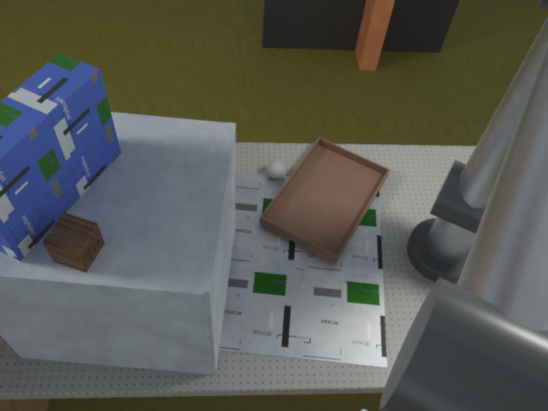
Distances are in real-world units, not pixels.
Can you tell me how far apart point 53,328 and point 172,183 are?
0.28m

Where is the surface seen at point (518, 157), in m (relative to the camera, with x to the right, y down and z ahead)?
(0.199, -0.039, 0.433)

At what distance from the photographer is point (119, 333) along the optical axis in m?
0.79

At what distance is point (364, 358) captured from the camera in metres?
0.94

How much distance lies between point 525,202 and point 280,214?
729mm

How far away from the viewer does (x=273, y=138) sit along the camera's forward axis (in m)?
2.15

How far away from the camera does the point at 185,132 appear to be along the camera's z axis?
821 mm

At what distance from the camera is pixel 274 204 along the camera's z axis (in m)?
1.12

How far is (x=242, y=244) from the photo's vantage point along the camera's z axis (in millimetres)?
1063

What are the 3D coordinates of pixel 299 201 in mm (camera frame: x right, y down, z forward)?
(53, -9, 1131)

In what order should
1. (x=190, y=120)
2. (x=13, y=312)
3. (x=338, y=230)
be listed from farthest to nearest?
(x=338, y=230)
(x=190, y=120)
(x=13, y=312)

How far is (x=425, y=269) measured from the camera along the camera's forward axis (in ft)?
3.37

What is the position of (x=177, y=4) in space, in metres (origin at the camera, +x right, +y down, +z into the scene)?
(-0.475, -0.992, 2.633)

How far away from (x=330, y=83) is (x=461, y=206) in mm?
1567

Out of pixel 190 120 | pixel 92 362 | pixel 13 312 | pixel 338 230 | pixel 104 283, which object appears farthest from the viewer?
pixel 338 230

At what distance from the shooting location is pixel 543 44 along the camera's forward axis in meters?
0.63

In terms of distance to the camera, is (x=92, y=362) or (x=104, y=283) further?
(x=92, y=362)

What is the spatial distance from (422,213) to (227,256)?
0.46m

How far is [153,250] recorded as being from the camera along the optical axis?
2.282 ft

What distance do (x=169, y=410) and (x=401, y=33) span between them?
186.9 centimetres

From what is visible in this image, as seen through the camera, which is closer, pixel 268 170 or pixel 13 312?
pixel 13 312

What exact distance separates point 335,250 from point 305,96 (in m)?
1.36

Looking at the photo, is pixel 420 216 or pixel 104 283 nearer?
pixel 104 283
